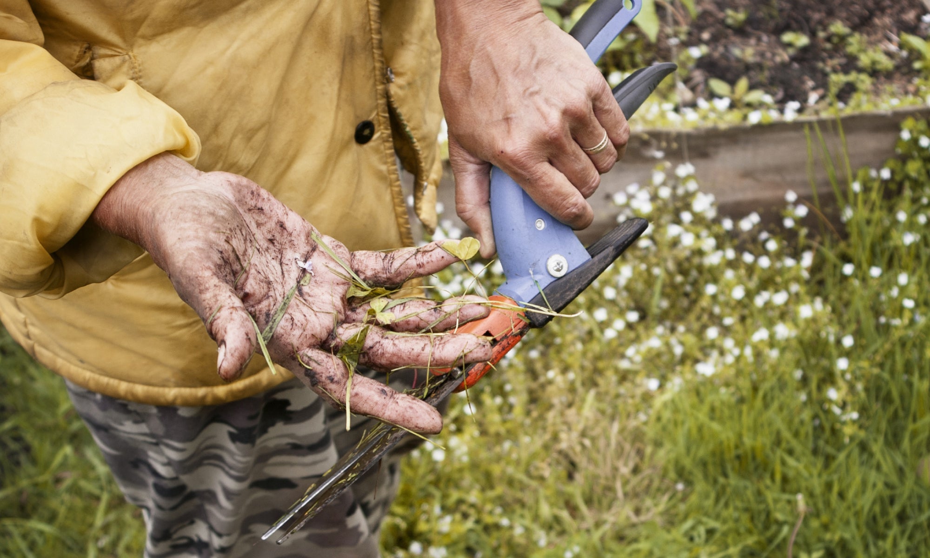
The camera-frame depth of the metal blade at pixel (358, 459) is 17.3 in.
